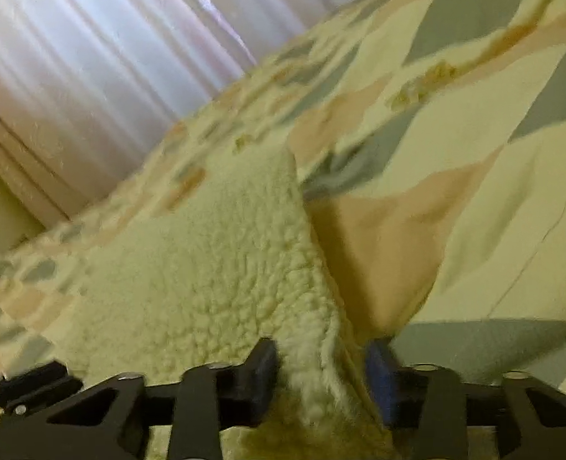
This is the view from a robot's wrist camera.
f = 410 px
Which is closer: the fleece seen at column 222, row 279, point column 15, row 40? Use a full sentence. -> For the fleece seen at column 222, row 279 versus point column 15, row 40, closer to the camera is the fleece seen at column 222, row 279.
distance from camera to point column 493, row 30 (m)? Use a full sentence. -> From where the picture was taken, point column 493, row 30 is about 0.367 meters away.
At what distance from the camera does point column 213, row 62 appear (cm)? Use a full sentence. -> From the viewpoint of this photo, point column 213, row 62 is 175.6 centimeters away.
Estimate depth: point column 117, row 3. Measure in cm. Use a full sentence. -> Point column 117, row 3 has a depth from the camera of 158.0 centimeters.
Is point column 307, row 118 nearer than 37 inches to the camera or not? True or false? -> true
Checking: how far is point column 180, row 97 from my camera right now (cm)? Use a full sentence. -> The range from the camera to point column 180, row 97 is 183.5 centimeters.
